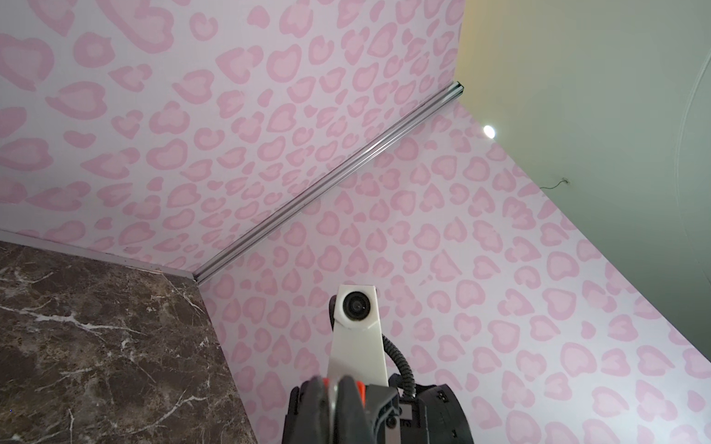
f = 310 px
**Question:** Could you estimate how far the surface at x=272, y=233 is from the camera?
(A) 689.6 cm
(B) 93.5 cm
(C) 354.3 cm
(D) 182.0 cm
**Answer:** B

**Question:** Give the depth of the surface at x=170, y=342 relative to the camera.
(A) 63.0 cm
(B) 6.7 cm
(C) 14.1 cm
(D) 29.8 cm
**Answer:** A

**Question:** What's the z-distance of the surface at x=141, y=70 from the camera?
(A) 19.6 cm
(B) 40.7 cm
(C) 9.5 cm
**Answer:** B

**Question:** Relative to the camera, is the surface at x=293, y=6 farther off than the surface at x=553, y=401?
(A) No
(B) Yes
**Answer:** A

